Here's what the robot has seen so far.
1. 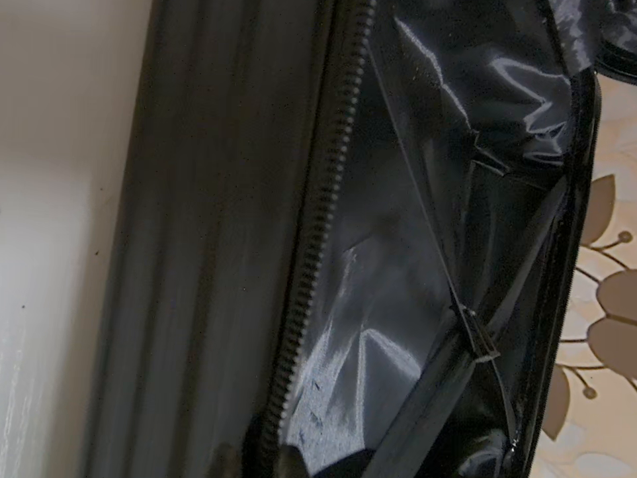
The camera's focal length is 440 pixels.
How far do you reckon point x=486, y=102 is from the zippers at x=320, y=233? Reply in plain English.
Point x=486, y=102 and the zippers at x=320, y=233 are 262 mm apart.
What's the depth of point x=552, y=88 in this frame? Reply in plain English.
From where the picture was taken, point x=552, y=88 is about 315 mm away.
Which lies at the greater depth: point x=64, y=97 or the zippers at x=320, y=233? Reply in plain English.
Depth comparison of point x=64, y=97 and the zippers at x=320, y=233: the farther is point x=64, y=97.
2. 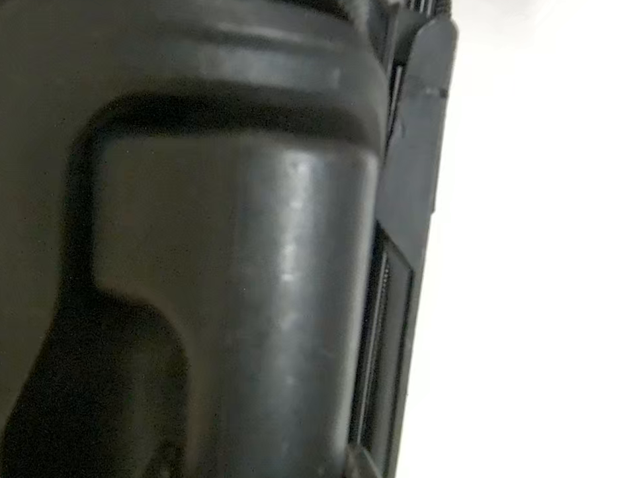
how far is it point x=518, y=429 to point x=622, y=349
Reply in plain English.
The actual distance between point x=518, y=429 and point x=622, y=349 is close to 67 mm.
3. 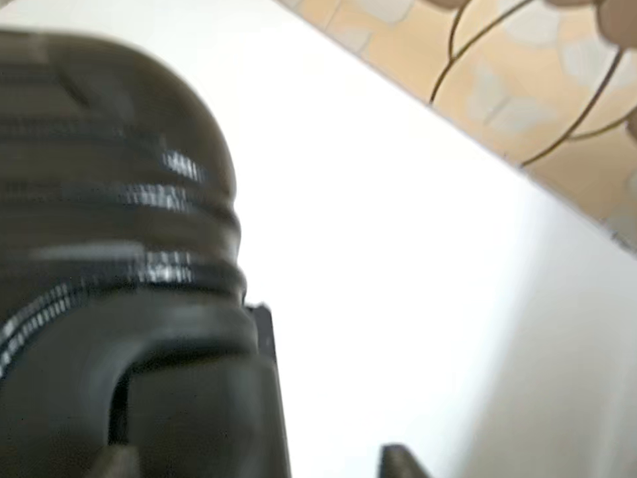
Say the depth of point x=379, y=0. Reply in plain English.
From the viewpoint of this photo, point x=379, y=0 is 505 mm away.
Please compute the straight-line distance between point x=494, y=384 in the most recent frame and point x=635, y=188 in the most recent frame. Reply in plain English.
Point x=635, y=188 in the most recent frame lies at a distance from point x=494, y=384 in the most recent frame of about 285 mm.
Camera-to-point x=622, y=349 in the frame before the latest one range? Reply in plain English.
Relative to the camera, point x=622, y=349 in the frame before the latest one sits at a depth of 258 mm.
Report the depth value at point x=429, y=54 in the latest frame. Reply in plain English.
The depth of point x=429, y=54 in the latest frame is 520 mm.
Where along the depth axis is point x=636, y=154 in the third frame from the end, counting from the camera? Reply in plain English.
The distance between the lens and point x=636, y=154 in the third frame from the end is 756 mm.
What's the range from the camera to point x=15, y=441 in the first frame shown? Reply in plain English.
Point x=15, y=441 in the first frame shown is at a depth of 144 mm.
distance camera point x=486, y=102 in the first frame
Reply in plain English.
Along the camera's viewing axis, point x=486, y=102 in the first frame is 308 mm out.
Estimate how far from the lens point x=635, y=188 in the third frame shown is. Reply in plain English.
Seen from the camera, point x=635, y=188 in the third frame shown lies at a depth of 518 mm.
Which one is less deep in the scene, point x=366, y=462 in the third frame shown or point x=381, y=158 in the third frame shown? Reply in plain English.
Of point x=381, y=158 in the third frame shown and point x=366, y=462 in the third frame shown, the one nearer the lens is point x=366, y=462 in the third frame shown.
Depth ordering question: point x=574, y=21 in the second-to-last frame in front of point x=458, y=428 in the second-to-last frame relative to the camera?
Yep
